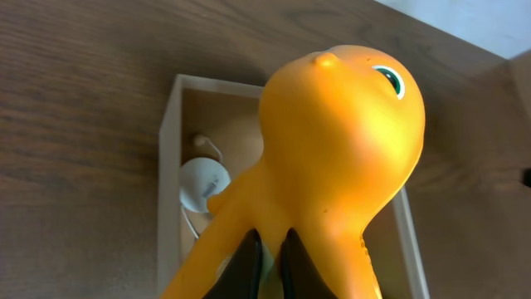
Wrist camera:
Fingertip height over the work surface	166 mm
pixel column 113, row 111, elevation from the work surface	0 mm
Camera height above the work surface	257 mm
